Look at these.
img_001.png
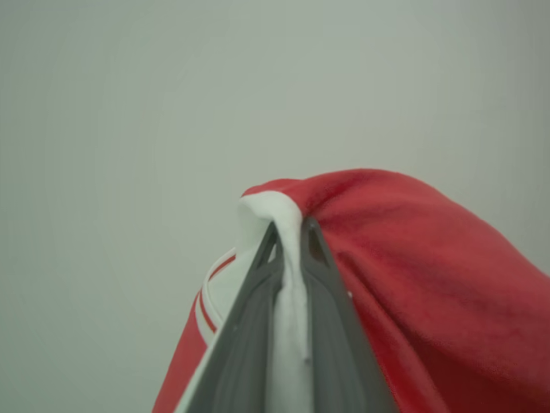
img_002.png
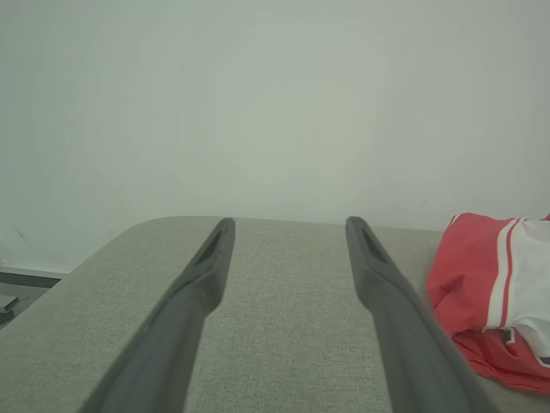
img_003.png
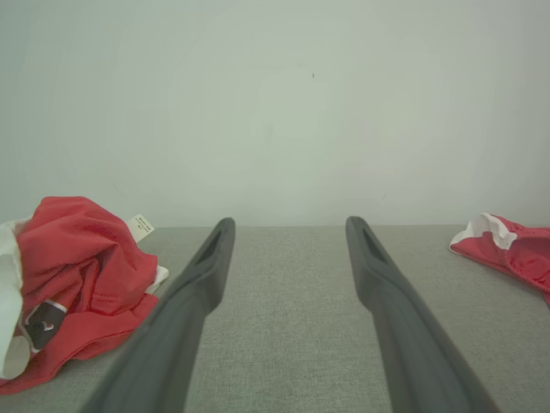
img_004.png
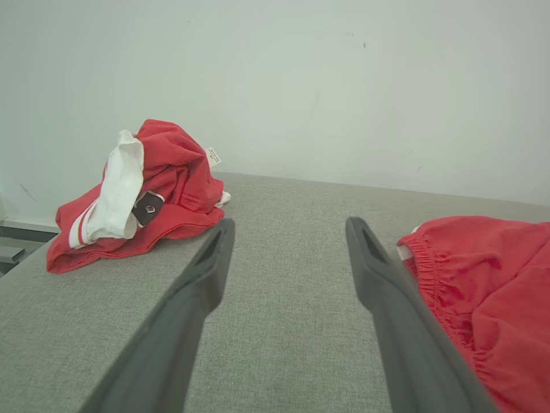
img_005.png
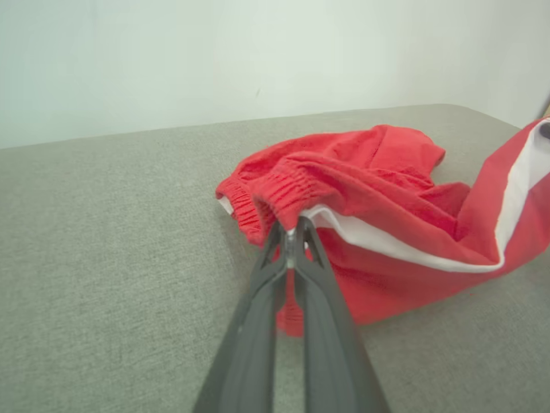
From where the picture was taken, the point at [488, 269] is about 15 centimeters away.
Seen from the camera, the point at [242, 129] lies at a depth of 42 centimeters.
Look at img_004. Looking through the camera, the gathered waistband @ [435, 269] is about 24 centimeters away.
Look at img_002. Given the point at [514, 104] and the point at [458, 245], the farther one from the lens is the point at [514, 104].
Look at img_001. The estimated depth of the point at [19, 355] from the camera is 40 centimeters.
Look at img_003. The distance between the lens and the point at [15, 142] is 55 centimeters.
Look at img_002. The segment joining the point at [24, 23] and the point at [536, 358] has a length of 97 centimeters.
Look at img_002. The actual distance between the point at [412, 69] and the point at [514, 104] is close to 23 centimeters.
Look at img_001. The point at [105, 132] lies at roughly 41 centimeters from the camera.
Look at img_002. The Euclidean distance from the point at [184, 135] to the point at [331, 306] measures 50 centimeters.
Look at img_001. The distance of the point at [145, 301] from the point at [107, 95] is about 31 centimeters.
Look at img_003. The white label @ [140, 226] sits 33 centimeters from the camera.
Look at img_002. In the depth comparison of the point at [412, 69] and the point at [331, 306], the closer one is the point at [331, 306].
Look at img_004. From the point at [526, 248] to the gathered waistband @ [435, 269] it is 15 centimeters.
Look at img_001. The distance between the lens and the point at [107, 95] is 41 centimeters.
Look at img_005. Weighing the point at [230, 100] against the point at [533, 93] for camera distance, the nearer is the point at [230, 100].
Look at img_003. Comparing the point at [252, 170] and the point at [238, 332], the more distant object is the point at [252, 170].
